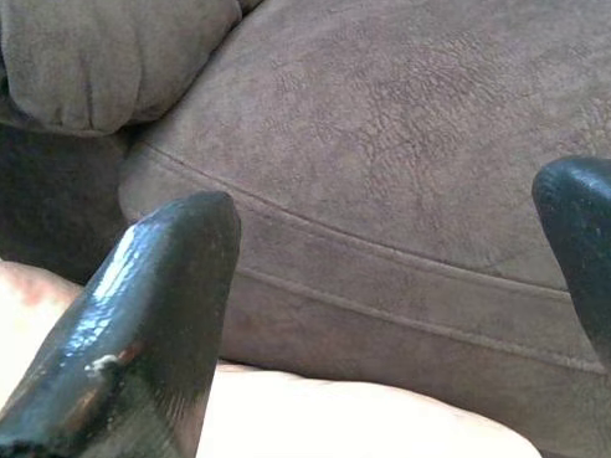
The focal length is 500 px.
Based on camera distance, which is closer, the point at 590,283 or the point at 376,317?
the point at 590,283

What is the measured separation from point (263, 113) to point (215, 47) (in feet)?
0.21

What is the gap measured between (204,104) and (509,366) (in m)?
0.21

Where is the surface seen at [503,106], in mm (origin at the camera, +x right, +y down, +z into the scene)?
(91, -57, 225)

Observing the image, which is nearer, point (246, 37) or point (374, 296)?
point (374, 296)

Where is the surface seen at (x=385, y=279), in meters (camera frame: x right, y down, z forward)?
(0.039, 0.024, 0.242)

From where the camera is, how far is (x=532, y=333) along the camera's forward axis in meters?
0.23

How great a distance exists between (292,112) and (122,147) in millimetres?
106

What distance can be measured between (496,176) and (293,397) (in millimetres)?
159

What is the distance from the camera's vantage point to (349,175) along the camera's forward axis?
9.40 inches

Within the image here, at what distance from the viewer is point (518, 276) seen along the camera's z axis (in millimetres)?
218

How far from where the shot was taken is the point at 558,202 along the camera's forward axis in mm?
91

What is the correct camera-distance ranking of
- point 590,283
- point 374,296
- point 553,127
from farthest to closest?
point 374,296 > point 553,127 > point 590,283

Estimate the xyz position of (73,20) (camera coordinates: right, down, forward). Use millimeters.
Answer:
(-103, -93, 225)

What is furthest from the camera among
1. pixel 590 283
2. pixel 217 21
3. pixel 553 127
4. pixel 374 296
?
pixel 217 21

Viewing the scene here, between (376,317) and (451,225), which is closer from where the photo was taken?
(451,225)

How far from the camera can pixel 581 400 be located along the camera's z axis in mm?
240

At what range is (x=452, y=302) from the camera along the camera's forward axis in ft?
0.77

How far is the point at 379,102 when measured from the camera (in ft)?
0.80

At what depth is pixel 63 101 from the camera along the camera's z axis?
233 millimetres

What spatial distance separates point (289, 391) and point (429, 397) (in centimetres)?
7.6

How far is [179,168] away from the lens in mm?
270

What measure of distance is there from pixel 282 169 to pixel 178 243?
0.18 m
